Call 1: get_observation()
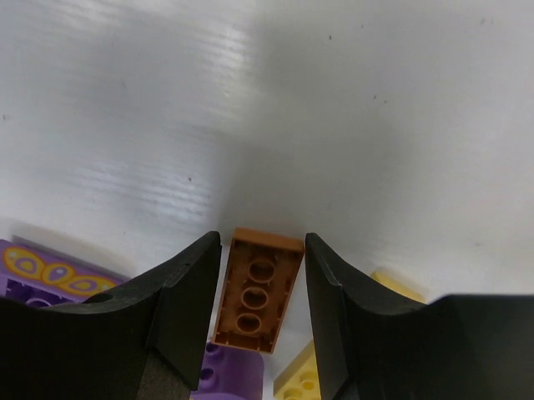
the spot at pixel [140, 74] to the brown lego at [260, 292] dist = 10.7 cm
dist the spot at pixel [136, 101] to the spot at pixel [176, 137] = 2.0 cm
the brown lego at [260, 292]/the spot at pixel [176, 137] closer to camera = the spot at pixel [176, 137]
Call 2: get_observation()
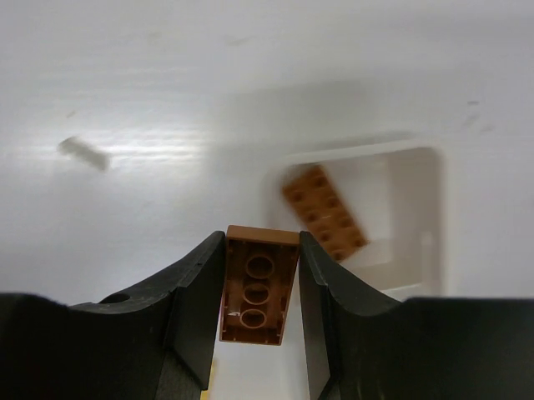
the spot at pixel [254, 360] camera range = 24.4 cm
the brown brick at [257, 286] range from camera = 15.0 cm
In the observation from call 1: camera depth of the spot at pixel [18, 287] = 14.1 cm
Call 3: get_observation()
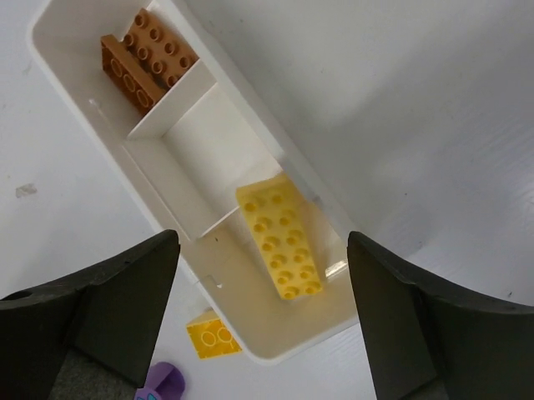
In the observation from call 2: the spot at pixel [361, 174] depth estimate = 22.2 cm
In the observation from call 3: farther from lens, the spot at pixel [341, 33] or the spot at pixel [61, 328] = the spot at pixel [341, 33]
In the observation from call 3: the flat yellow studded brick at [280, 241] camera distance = 20.8 cm
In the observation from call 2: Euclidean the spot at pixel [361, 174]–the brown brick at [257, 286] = 11.4 cm
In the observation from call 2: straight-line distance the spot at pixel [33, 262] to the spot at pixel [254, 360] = 16.7 cm
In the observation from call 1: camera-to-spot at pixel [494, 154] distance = 13.6 cm
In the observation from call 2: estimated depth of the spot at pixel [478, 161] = 23.2 cm
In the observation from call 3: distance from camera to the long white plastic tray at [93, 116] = 21.7 cm
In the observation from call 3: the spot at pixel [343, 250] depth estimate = 23.1 cm
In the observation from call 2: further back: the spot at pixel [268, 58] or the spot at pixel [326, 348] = the spot at pixel [268, 58]
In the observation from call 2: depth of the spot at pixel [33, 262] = 21.2 cm
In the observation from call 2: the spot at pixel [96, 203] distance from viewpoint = 21.0 cm
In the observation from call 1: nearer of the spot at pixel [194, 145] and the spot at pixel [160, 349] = the spot at pixel [160, 349]
